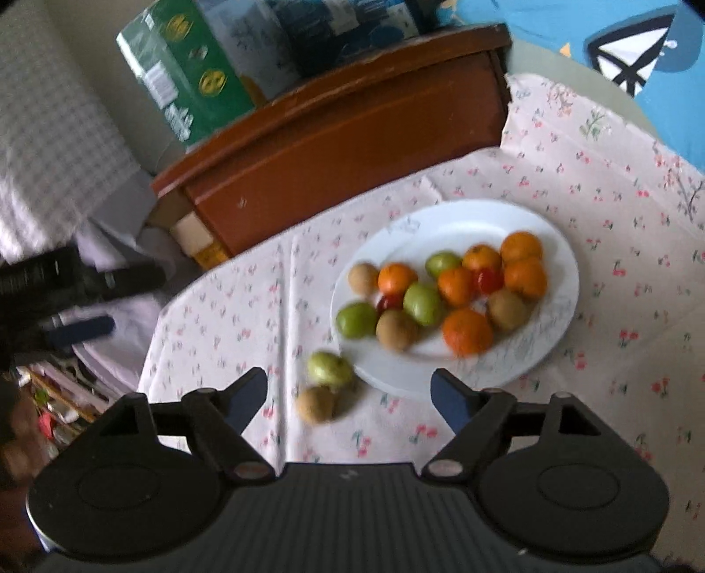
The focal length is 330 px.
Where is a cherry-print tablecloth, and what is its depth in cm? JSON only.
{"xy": [617, 220], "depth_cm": 21.6}
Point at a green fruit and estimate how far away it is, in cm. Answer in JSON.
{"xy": [329, 369], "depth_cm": 22.9}
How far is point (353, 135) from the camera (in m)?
0.362
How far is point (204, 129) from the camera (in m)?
0.329
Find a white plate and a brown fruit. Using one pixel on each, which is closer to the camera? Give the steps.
White plate: at (440, 225), depth ≈ 30.6 cm
Brown fruit: at (315, 403), depth ≈ 21.5 cm
Compare the depths: 21.5 < 30.6
Closer: brown fruit
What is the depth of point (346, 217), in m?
0.399
